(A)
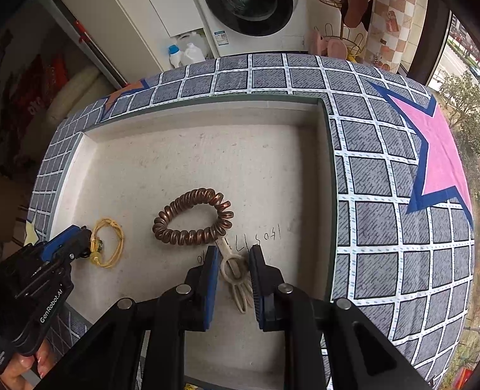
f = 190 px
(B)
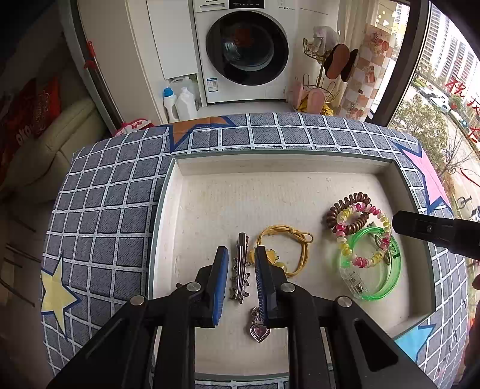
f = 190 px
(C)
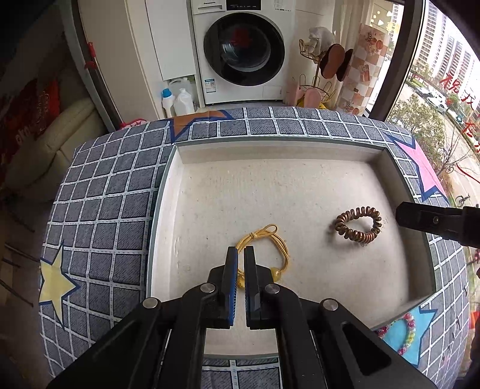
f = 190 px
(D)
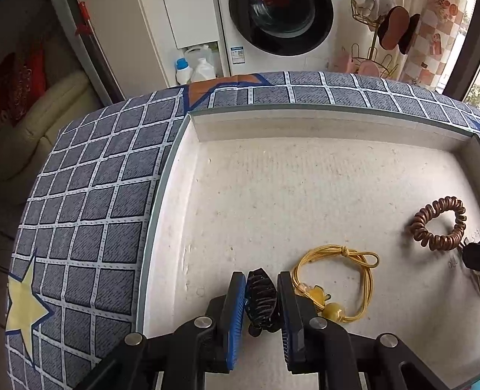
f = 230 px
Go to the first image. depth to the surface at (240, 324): 11.4 cm
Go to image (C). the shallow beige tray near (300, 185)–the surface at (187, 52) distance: 120.3 cm
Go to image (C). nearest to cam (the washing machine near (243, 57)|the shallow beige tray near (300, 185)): The shallow beige tray
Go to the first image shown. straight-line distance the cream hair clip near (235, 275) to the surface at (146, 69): 116.1 cm
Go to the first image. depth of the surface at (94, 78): 77.6 cm
